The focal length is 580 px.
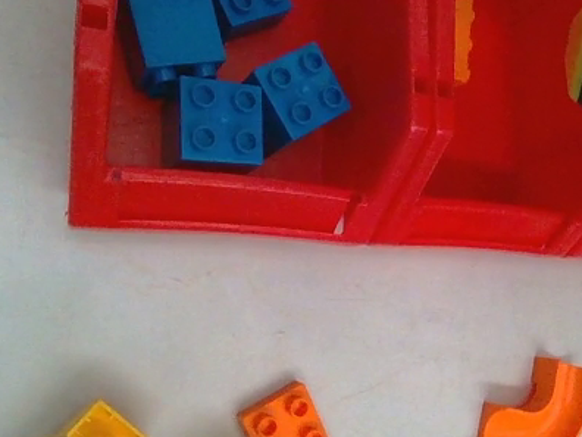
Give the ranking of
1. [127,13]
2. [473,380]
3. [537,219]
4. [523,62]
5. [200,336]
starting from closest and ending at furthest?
[127,13], [200,336], [537,219], [473,380], [523,62]

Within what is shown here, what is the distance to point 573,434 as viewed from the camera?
0.984ft

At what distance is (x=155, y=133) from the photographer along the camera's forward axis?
25.3 centimetres

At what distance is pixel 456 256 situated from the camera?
306 mm

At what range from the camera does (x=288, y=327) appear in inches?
10.50

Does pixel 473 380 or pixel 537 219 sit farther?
pixel 473 380

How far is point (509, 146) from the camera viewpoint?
1.066 ft

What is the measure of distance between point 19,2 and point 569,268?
0.313 meters

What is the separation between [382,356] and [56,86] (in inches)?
7.39

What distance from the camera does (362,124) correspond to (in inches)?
9.63

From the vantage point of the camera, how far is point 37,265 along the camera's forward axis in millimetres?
234

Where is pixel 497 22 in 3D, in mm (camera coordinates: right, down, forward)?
(121, -115, 332)

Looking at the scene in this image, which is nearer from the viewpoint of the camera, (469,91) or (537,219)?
(537,219)

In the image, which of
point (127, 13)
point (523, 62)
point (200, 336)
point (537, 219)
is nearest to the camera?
point (127, 13)

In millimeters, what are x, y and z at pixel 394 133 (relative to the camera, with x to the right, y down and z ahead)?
(40, -33, 222)

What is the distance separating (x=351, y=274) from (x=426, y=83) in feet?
0.342

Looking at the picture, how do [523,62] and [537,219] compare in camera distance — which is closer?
[537,219]

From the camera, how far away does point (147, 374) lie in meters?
0.242

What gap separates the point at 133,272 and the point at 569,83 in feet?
0.600

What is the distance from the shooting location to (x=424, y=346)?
29.2 cm

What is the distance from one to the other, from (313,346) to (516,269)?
0.437 feet

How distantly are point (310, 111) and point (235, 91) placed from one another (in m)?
0.031

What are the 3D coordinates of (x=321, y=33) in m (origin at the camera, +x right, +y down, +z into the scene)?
(0.015, -0.089, 0.284)
